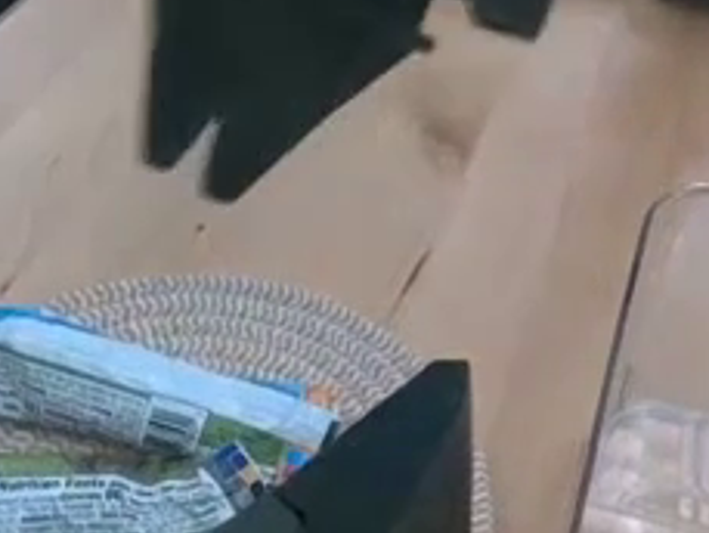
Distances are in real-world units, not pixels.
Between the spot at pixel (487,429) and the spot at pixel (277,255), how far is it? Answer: 11.3 centimeters.
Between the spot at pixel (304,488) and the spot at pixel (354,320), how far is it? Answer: 31.7 centimeters.
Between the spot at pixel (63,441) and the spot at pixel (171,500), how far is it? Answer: 5.0 centimeters.
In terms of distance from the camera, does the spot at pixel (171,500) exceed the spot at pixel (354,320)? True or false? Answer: False.
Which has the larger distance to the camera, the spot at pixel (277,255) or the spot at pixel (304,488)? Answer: The spot at pixel (277,255).
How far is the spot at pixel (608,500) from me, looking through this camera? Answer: 34.9 centimeters.
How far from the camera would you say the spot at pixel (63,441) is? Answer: 33.9 centimeters.
